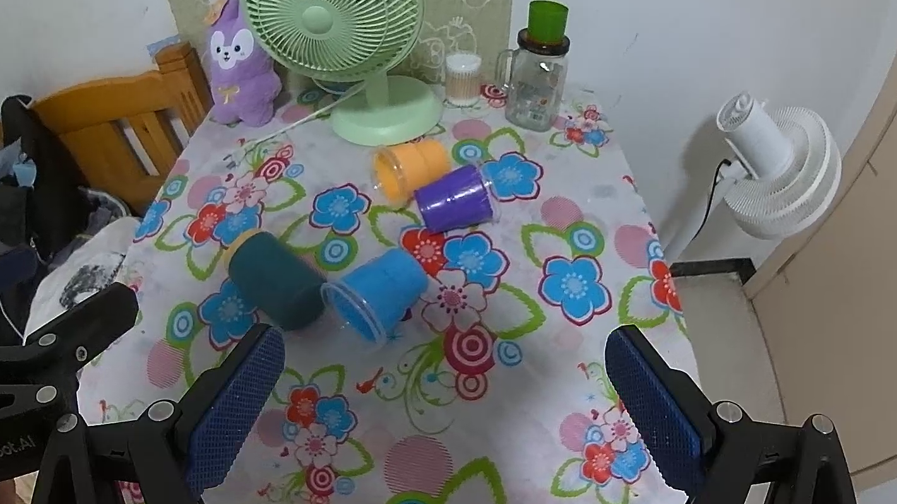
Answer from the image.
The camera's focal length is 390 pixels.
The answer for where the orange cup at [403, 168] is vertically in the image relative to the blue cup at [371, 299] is up.
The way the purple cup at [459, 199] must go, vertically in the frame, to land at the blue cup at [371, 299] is down.
